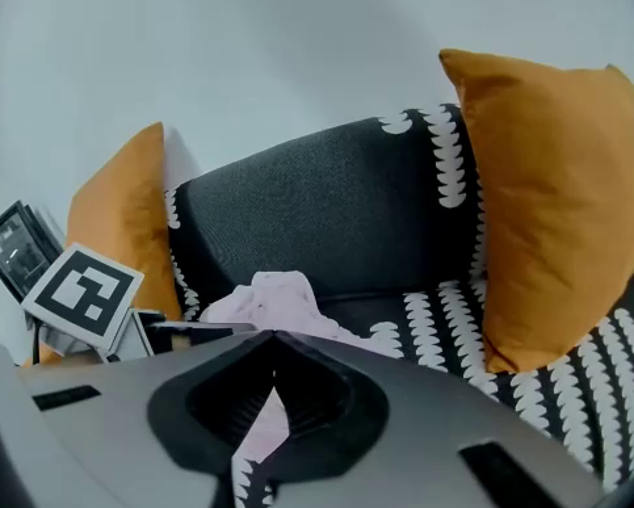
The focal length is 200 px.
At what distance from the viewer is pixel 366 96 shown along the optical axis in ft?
0.825

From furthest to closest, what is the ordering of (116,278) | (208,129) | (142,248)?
(208,129), (142,248), (116,278)

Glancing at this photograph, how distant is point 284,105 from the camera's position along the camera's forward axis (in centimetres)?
26.6

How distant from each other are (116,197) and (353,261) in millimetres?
409

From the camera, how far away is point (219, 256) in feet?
1.171

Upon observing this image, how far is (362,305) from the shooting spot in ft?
1.172

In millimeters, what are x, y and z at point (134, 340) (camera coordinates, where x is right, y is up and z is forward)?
(-106, -57, 85)

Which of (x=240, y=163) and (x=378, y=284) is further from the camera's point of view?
(x=378, y=284)

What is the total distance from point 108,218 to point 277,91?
35.2cm

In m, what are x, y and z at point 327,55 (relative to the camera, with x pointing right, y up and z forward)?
(0.029, 0.295, 0.217)

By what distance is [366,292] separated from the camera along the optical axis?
362 millimetres

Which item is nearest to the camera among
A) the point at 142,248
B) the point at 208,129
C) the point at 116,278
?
the point at 116,278

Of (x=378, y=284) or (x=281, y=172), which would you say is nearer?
(x=281, y=172)

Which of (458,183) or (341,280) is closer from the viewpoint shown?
(458,183)

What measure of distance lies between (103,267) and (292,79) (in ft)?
1.129

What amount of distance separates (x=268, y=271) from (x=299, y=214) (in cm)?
12.4

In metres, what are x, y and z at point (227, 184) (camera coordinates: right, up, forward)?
(-0.150, 0.118, 0.301)

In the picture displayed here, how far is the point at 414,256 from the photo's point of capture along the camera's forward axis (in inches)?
12.43

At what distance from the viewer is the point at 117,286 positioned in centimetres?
9.1

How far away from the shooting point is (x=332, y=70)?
23.0 centimetres

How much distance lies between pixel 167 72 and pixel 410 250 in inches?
21.64

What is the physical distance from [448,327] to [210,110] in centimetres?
54.4

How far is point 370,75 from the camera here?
0.759 feet
